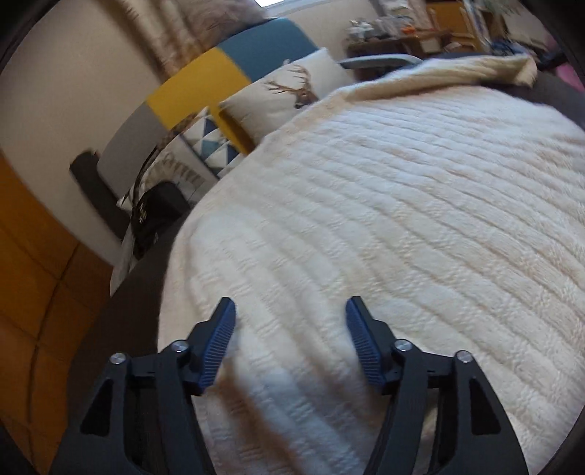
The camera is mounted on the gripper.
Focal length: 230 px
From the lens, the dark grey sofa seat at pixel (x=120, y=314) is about 34.0 cm away.
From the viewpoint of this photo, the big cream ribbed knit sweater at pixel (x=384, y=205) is 15.6 cm away.
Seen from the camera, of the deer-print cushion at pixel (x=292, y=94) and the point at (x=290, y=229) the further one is the deer-print cushion at pixel (x=292, y=94).
